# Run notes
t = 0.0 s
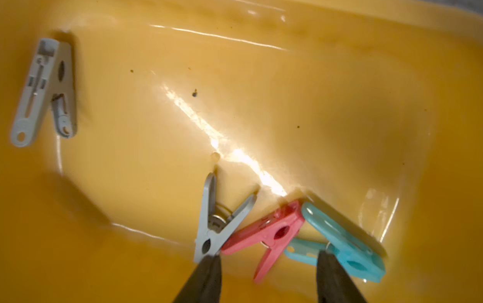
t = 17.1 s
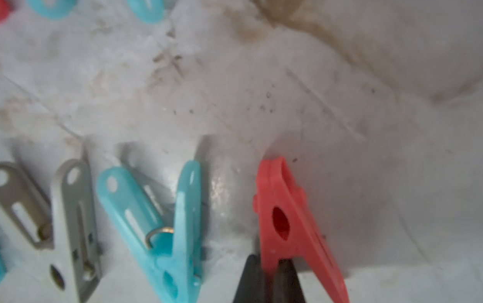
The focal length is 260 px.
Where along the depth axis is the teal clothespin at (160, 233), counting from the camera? About 9.7 cm.
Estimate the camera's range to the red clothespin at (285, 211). About 7.8 cm.
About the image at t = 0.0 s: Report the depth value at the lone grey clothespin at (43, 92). About 15.0 cm.
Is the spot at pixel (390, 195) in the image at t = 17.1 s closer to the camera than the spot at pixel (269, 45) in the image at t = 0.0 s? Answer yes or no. Yes.
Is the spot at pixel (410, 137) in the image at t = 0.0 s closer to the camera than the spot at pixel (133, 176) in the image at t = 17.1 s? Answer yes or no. No.
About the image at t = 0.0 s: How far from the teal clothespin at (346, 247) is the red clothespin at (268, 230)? About 4.4 cm.
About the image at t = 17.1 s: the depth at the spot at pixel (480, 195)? About 7.6 cm.
